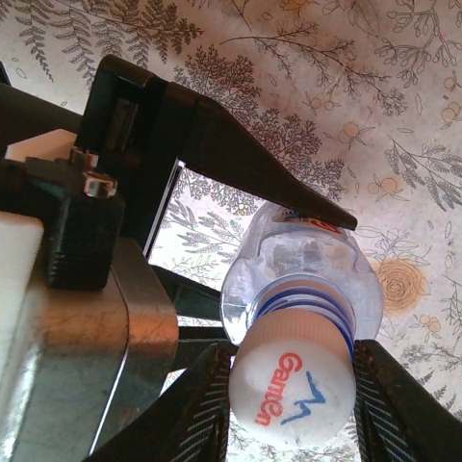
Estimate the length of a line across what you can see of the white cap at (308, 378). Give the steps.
Real span ≈ 2.9 cm
Edge pixels: (230, 378), (353, 378)
Span in pixels = 353 − 230 = 123 px
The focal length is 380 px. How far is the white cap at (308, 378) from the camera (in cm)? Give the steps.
Distance from the camera = focal length × real span / span in pixels = 380 × 2.9 / 123 = 9.0 cm
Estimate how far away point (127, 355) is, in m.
0.066
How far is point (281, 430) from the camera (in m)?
0.090
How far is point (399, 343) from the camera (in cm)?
29.9
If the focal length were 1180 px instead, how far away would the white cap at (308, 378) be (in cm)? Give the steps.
Distance from the camera = focal length × real span / span in pixels = 1180 × 2.9 / 123 = 27.8 cm
